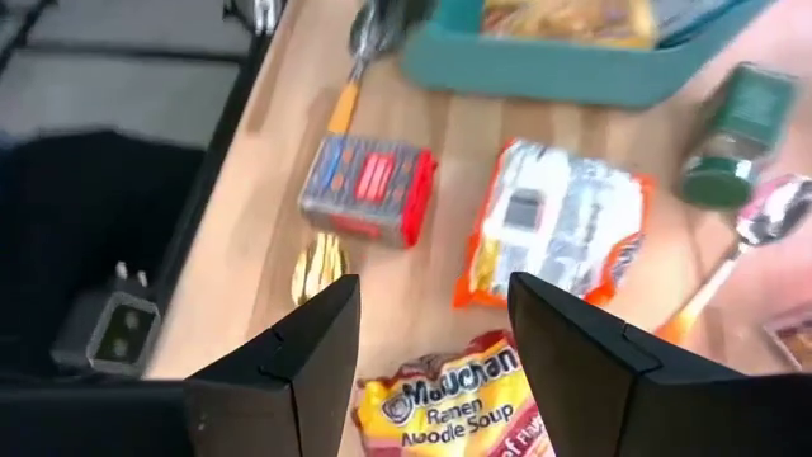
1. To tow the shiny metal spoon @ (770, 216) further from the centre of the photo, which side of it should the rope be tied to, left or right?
right
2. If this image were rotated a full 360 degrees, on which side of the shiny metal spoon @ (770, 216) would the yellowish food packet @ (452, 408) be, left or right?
left
